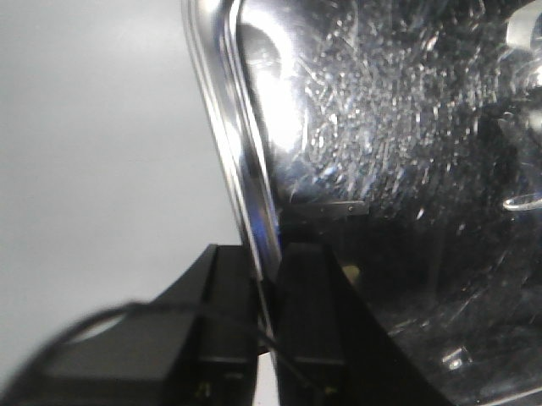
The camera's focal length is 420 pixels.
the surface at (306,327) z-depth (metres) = 0.08
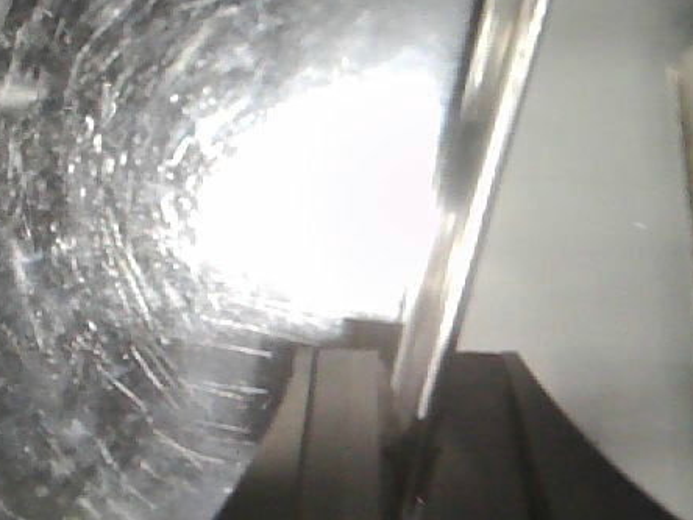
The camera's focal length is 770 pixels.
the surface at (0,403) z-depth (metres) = 0.20
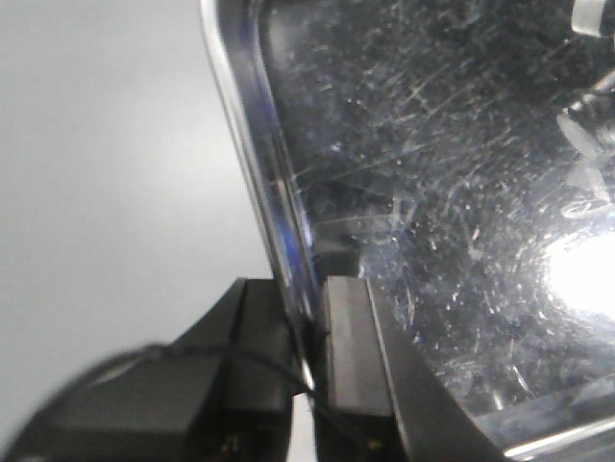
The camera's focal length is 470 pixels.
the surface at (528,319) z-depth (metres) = 0.15
